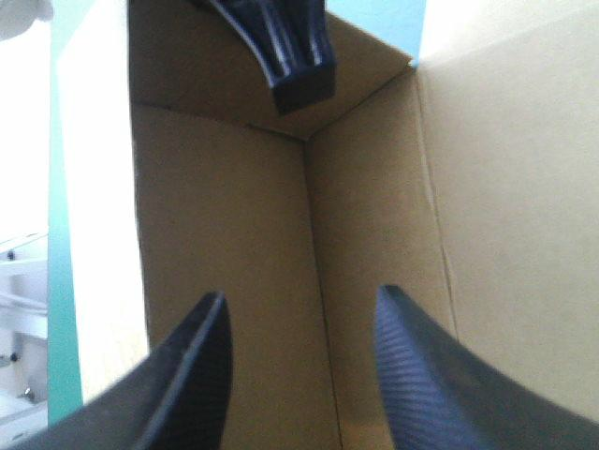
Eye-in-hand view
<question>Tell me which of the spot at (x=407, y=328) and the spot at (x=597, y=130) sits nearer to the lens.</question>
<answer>The spot at (x=407, y=328)</answer>
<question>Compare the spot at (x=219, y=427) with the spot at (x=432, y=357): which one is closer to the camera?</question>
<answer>The spot at (x=432, y=357)</answer>
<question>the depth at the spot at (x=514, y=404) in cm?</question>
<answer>Roughly 6.7 cm</answer>
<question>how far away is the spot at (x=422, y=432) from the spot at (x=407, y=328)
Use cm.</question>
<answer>Roughly 1.9 cm</answer>
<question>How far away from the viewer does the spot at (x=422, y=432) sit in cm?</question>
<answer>Roughly 8.1 cm</answer>
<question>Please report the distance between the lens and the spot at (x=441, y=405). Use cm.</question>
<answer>Roughly 7.0 cm</answer>
